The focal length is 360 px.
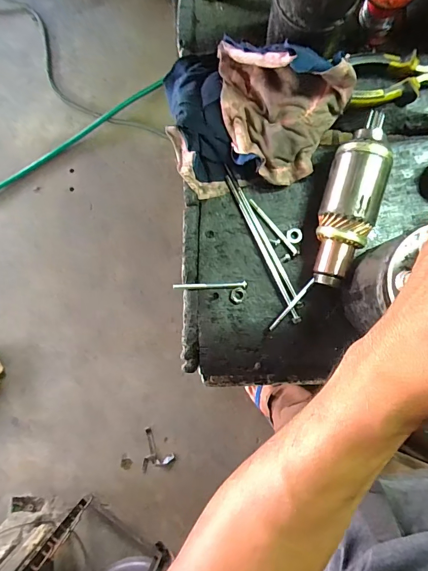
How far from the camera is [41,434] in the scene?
4.003 ft

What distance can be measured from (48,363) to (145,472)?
0.496m

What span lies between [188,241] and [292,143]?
0.155 m

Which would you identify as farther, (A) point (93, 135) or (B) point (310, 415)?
(A) point (93, 135)

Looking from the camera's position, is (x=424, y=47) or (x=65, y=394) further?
(x=65, y=394)

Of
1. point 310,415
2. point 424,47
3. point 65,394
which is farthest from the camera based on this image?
point 65,394

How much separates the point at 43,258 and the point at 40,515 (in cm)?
86.2

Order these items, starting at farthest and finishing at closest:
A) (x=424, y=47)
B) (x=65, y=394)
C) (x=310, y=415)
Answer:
(x=65, y=394) > (x=424, y=47) > (x=310, y=415)

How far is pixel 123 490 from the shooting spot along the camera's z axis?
1.240 meters

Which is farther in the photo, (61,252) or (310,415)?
(61,252)

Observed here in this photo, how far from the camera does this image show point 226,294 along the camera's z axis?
41.3 cm

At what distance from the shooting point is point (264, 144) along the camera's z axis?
0.396 m

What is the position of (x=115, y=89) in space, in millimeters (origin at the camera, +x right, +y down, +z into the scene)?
(-371, -738, 1367)

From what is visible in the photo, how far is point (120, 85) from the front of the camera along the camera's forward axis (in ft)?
4.499

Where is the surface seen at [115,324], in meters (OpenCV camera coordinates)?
(-0.353, 0.139, 1.301)

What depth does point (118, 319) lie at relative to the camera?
4.276 ft

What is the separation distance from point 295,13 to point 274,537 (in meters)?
0.401

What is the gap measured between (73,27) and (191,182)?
1415mm

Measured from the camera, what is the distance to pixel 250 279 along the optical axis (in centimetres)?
41.6

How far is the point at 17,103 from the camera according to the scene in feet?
4.331

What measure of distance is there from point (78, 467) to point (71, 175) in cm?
102.2

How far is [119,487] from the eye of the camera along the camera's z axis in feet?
4.061

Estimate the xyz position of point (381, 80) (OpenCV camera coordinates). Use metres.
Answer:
(0.190, -0.233, 0.413)
